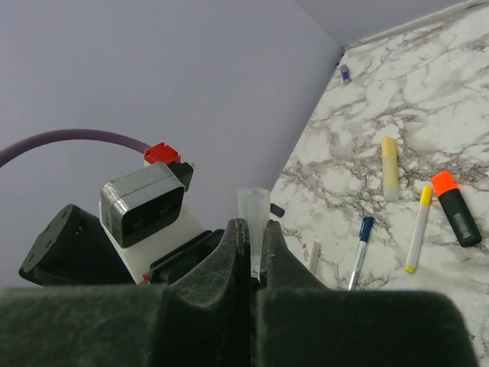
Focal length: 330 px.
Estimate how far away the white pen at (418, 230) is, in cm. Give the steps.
Actual size ~ 12.3 cm
Opposite edges: (409, 272), (428, 186)
Size in pixels = sqrt((428 - 409)**2 + (272 - 186)**2) = 88 px
Depth = focal length * actual size / size in pixels = 330 * 12.3 / 88 = 46.1 cm
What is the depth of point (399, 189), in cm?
50.2
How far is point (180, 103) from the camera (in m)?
0.72
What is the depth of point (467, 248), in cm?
38.6
